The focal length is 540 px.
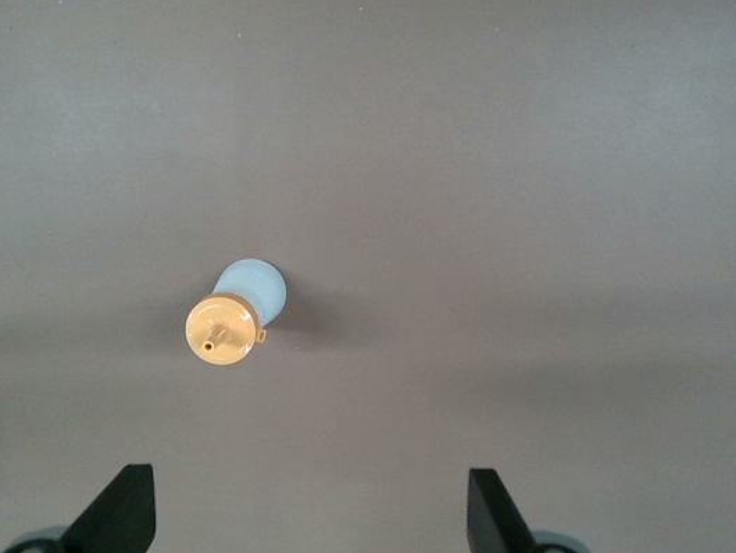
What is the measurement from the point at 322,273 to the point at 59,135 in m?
0.30

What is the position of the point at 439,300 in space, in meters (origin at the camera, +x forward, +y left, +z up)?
(0.561, -0.074, -0.025)

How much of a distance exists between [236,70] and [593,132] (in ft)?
1.16

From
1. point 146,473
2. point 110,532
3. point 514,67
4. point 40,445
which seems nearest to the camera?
point 110,532

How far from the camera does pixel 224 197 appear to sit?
0.54 m

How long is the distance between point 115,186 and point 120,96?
8.9 cm

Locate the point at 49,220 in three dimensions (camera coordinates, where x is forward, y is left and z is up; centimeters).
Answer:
(54.1, 32.9, 5.8)

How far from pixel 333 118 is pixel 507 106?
0.17m

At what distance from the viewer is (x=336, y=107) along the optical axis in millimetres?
527

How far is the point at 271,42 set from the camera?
1.694 feet

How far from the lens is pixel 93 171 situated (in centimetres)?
53.4

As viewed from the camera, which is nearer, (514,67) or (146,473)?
(146,473)

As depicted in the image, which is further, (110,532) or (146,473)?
(146,473)

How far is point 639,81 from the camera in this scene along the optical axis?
1.732ft

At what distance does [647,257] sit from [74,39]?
612 mm

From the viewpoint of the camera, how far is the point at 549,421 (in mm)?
586

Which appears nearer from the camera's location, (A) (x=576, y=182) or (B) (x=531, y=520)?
(A) (x=576, y=182)

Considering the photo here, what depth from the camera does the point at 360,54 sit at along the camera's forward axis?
20.46 inches

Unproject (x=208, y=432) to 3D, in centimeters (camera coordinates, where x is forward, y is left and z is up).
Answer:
(58.2, 17.5, -17.2)

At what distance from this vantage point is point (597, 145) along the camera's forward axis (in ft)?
1.76

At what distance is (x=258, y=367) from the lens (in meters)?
0.57

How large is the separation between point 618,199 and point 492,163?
13.3cm

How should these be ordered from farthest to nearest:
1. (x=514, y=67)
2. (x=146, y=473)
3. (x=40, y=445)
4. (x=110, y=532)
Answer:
1. (x=40, y=445)
2. (x=514, y=67)
3. (x=146, y=473)
4. (x=110, y=532)
